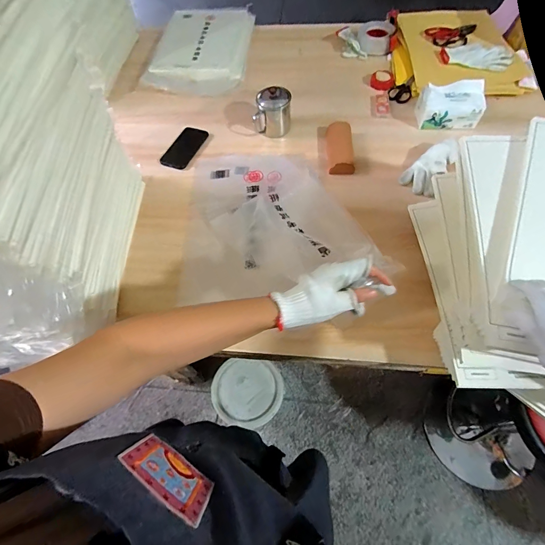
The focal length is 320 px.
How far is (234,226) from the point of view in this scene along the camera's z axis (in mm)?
714

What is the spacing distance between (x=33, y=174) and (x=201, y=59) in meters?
0.826

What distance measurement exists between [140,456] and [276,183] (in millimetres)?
658

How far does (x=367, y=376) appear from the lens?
1311 millimetres

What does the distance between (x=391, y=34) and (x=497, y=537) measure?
1.658 m

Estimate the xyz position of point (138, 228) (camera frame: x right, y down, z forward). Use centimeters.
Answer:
(-31.7, -10.4, 75.7)

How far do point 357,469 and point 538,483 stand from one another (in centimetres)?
59.8

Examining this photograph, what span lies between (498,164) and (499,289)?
0.230m

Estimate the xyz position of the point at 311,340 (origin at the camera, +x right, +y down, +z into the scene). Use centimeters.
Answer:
(7.3, 12.8, 60.4)

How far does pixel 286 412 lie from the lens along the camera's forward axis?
4.281ft

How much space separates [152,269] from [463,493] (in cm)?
127.9

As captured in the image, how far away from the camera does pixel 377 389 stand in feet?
4.231

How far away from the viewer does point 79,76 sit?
0.515 m

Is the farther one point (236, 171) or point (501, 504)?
point (501, 504)

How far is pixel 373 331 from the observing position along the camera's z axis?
23.39 inches

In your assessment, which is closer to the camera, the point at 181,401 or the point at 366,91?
the point at 366,91

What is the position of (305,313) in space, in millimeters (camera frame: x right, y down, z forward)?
(42, 52, 400)

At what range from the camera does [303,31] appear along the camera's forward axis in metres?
1.091

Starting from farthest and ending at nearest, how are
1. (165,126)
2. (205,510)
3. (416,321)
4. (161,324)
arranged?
(165,126) → (416,321) → (161,324) → (205,510)

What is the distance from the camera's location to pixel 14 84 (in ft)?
1.195

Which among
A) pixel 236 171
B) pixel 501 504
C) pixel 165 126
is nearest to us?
pixel 236 171

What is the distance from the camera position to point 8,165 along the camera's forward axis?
1.172 feet

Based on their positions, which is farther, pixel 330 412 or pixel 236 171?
pixel 330 412
